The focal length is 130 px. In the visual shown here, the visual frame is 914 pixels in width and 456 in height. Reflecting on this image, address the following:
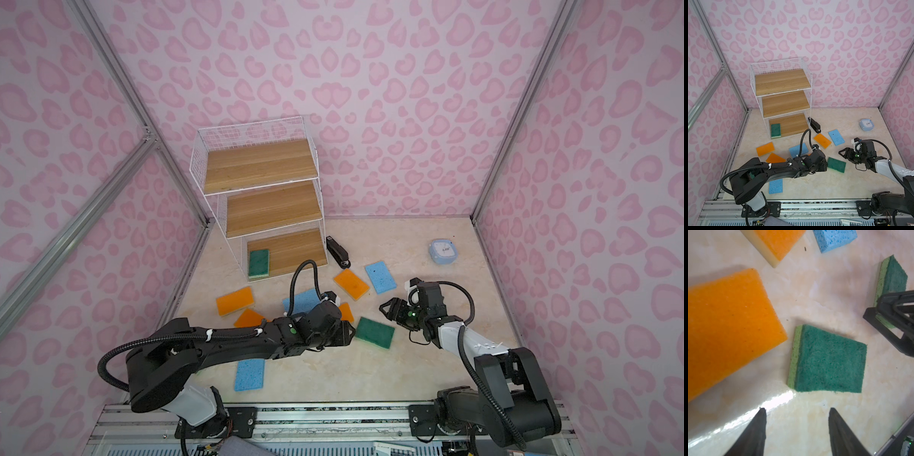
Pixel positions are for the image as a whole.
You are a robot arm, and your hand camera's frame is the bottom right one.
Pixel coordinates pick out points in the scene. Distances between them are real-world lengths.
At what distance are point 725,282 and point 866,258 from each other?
25.3 cm

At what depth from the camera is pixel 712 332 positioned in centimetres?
9.8

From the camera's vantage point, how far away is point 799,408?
159mm

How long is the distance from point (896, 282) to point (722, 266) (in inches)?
11.94

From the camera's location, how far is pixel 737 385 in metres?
0.123

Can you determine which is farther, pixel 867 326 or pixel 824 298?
pixel 867 326

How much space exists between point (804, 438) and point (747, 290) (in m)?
0.174

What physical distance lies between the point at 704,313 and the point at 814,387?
0.126 m

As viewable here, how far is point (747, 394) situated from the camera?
127 millimetres

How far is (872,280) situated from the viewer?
0.249 m

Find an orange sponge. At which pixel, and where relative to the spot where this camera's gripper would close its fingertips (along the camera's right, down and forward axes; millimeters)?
(698, 339), offset (-74, -53, -1)

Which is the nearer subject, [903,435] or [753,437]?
[753,437]

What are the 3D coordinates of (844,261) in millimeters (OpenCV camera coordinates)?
(69, -124, 208)

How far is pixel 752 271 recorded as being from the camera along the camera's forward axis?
0.114 m

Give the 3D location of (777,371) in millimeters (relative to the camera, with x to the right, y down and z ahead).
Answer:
(-28, 31, 146)

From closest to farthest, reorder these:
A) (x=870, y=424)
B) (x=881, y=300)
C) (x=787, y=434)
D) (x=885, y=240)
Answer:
(x=881, y=300) < (x=787, y=434) < (x=870, y=424) < (x=885, y=240)

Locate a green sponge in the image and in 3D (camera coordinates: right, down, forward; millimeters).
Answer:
(828, 359), at (34, 19, 161)

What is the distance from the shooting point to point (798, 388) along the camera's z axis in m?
0.136

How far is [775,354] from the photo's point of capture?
0.145 metres
